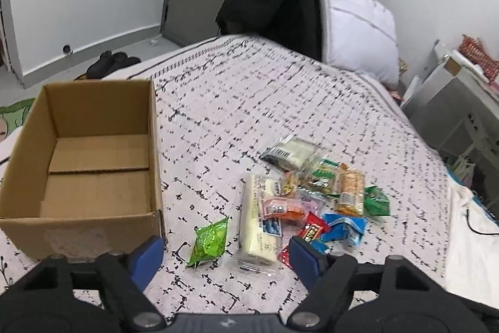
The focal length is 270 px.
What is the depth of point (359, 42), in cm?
59.0
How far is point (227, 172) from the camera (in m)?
0.370
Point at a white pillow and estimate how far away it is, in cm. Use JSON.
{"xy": [357, 28], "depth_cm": 58.0}
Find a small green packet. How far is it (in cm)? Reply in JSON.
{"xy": [210, 241], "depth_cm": 27.1}
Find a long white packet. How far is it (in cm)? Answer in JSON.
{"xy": [260, 221], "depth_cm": 30.0}
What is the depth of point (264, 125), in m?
0.442
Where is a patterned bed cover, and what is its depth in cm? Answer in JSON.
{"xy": [230, 108], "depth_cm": 45.2}
